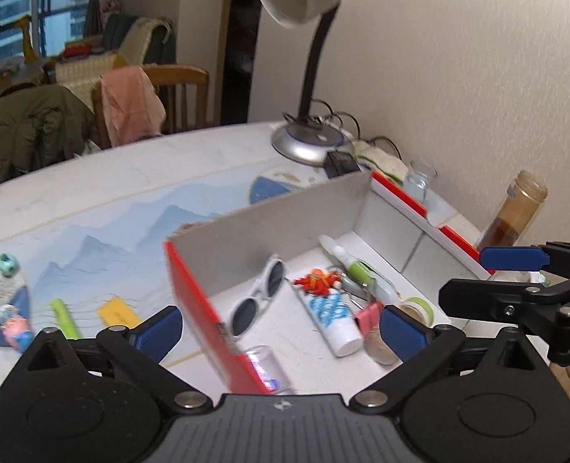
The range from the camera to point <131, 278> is 33.9 centimeters.
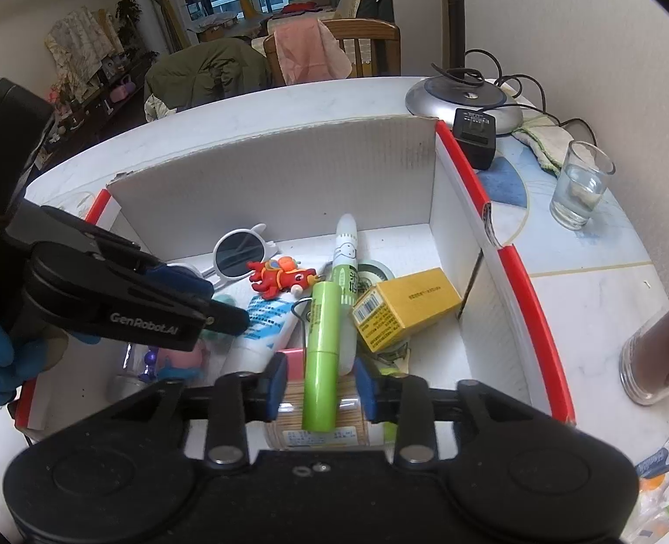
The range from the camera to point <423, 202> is 26.9 centimeters.
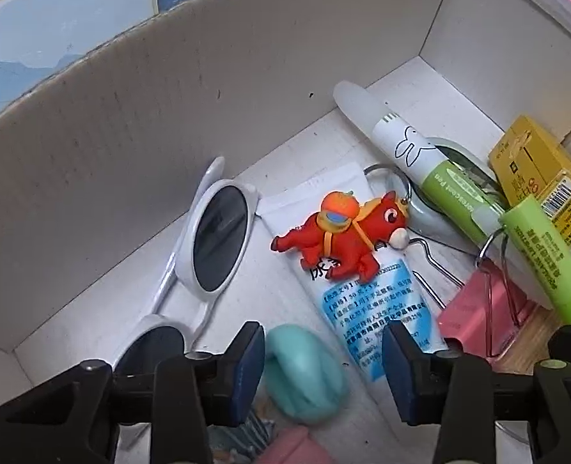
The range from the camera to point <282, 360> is 17.1 centimeters.
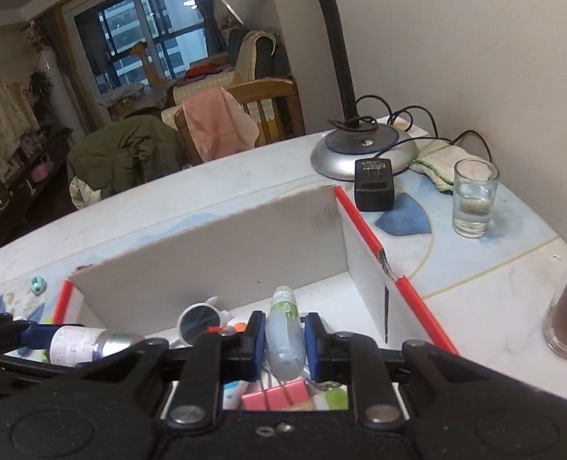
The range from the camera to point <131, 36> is 383.9 centimeters.
